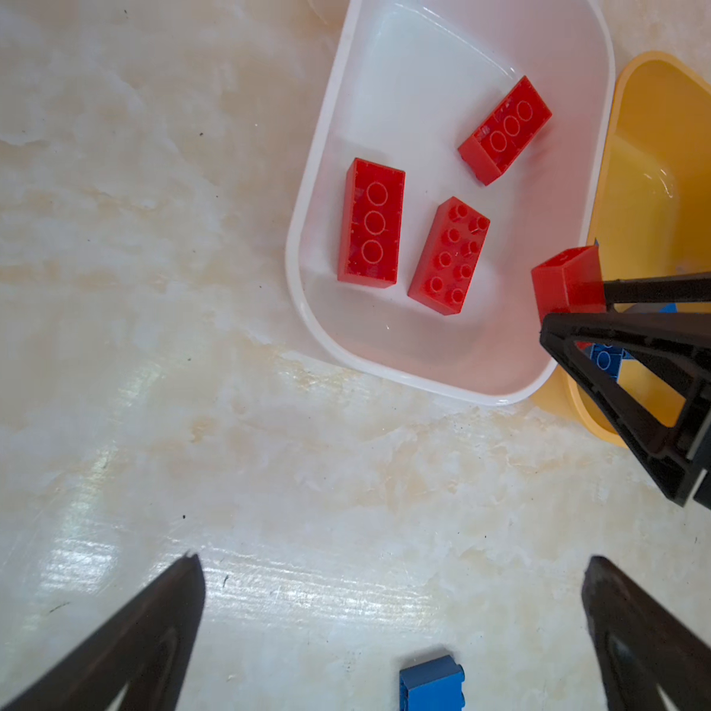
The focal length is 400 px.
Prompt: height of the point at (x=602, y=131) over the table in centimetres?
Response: 6.7

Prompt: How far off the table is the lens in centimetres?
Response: 24.4

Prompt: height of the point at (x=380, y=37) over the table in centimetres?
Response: 0.0

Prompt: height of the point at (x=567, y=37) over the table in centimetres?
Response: 4.8

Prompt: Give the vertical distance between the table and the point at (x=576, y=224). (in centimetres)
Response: 6.2

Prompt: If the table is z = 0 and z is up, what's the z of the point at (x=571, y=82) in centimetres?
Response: 4.1

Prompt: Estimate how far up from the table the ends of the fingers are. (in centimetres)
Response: 15.6

